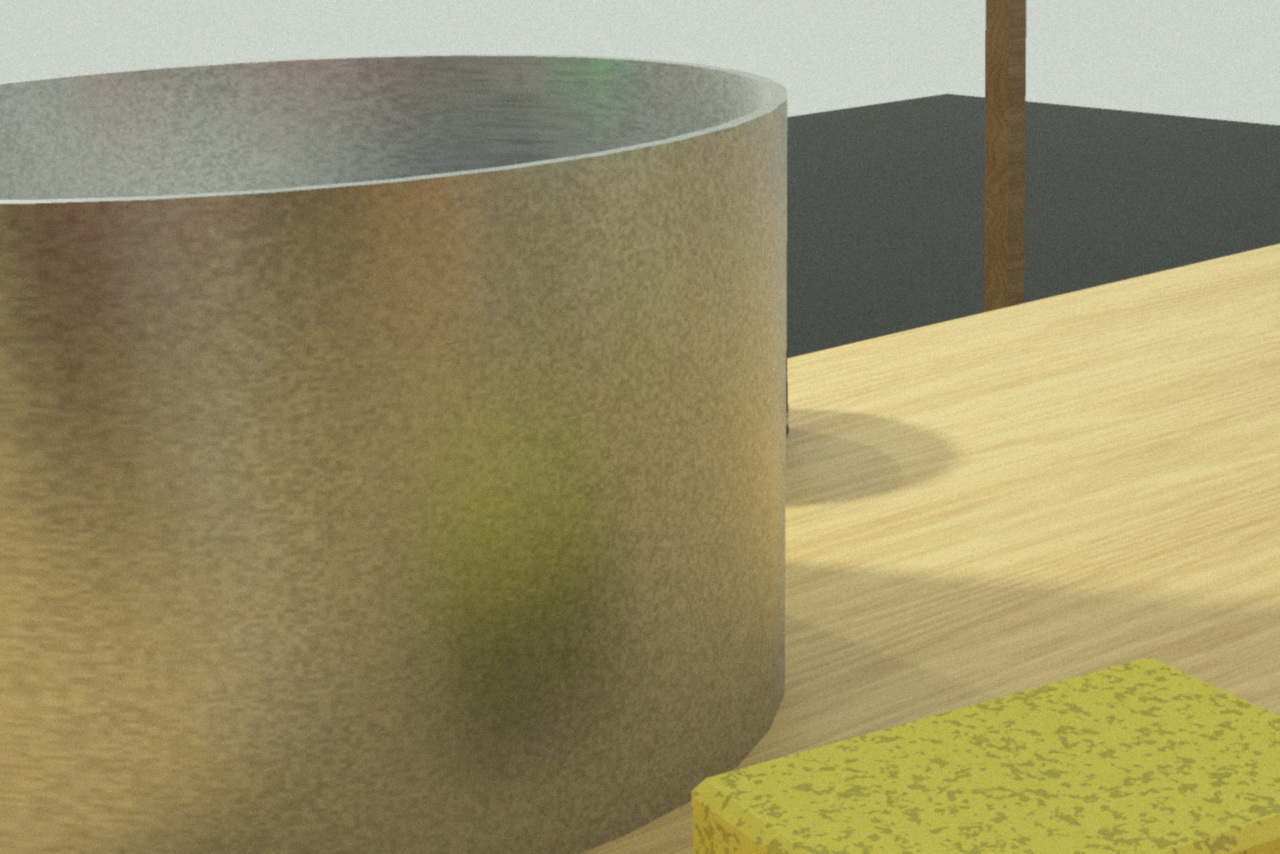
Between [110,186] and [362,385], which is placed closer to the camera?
[362,385]

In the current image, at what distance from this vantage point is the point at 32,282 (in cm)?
30.4

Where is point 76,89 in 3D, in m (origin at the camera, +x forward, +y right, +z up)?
(0.474, -0.126, 0.075)

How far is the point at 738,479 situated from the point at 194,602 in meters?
0.099

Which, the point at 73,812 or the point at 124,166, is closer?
the point at 73,812

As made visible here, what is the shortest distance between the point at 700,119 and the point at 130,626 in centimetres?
17.9

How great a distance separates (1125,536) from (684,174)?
0.200 meters

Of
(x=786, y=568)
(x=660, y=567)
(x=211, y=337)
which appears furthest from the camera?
(x=786, y=568)

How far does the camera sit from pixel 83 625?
319 millimetres

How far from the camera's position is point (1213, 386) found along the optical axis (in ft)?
2.035

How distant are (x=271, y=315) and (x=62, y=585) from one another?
5.3 centimetres

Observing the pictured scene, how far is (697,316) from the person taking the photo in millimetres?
348

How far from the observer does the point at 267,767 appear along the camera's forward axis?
32.6 centimetres

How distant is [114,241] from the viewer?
0.301 m

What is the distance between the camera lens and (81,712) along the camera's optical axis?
324 millimetres

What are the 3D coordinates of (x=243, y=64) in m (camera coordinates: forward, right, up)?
(0.487, -0.091, 0.083)

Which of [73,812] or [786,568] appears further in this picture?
[786,568]

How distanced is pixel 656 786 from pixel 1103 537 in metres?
0.174

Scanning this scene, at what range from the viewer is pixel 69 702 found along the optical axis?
324 mm

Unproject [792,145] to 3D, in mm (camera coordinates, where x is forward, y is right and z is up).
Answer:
(5616, 403, 745)

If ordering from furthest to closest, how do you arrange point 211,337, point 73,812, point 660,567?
point 660,567
point 73,812
point 211,337

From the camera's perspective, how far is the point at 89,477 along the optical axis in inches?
12.28

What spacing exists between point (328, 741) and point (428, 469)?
0.045 metres
